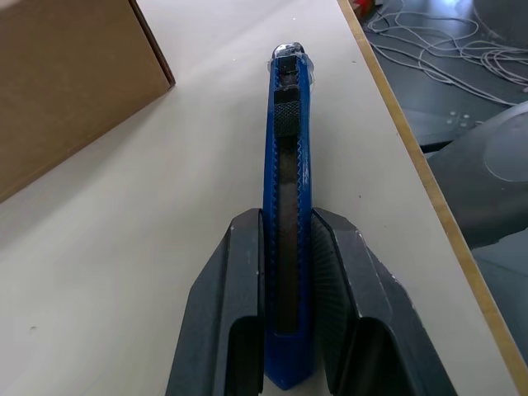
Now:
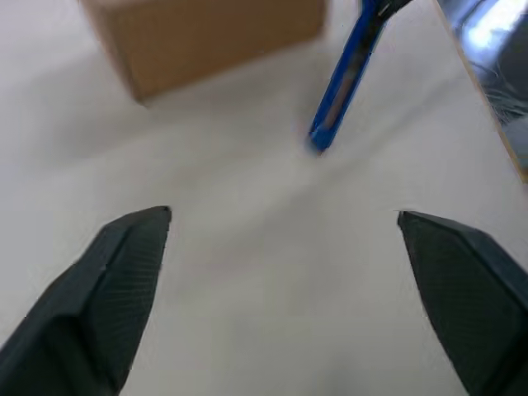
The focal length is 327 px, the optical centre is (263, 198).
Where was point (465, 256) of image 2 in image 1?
on the gripper
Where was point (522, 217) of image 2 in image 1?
out of view
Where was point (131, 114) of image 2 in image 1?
out of view
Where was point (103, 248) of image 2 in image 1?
on the gripper
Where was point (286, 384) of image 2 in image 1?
out of view
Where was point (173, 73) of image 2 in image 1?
out of view
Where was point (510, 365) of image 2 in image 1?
on the gripper
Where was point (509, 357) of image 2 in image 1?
on the gripper
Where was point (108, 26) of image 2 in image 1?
out of view
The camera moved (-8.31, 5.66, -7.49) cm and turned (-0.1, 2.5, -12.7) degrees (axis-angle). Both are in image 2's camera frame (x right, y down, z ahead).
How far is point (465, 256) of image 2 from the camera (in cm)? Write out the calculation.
In image 1: it moves with the camera, so can't triangulate
Depth ≈ 6.9 cm
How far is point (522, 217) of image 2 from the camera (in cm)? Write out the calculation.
In image 1: out of view, so can't triangulate
Depth ≈ 14.6 cm
